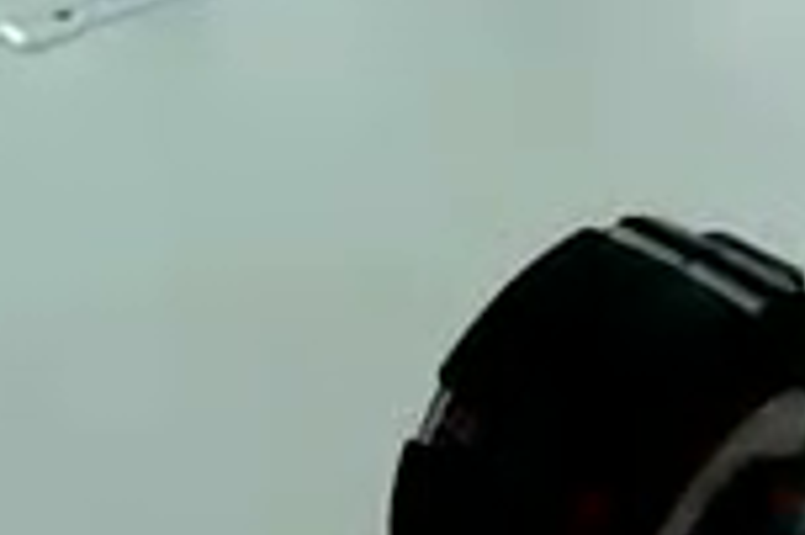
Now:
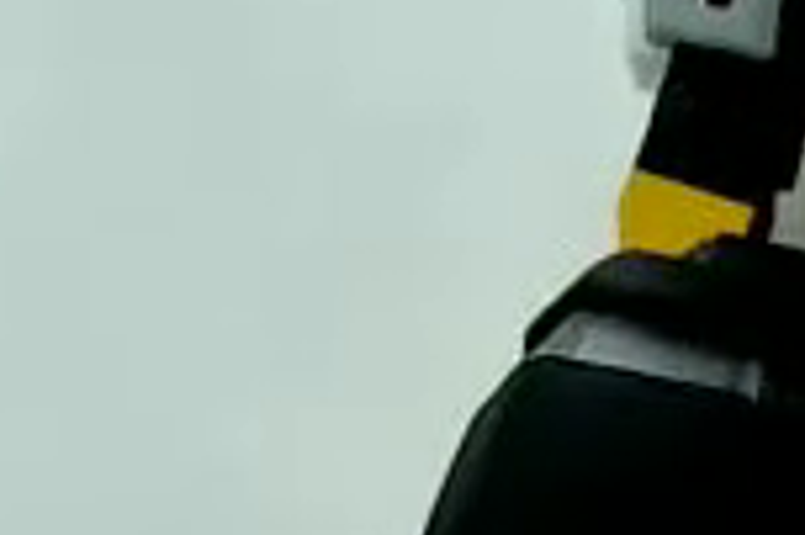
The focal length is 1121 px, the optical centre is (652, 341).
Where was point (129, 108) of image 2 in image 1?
[489, 139]
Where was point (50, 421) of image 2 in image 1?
[376, 299]
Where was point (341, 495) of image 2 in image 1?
hidden
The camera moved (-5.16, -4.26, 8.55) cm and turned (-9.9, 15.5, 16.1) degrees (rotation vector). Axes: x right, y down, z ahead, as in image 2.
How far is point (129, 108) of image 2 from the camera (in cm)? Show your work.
In image 1: (489, 139)
Lens distortion: too large to triangulate
Estimated depth ≈ 25.3 cm
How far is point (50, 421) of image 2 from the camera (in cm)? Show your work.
In image 1: (376, 299)
Lens distortion: too large to triangulate
Estimated depth ≈ 18.4 cm
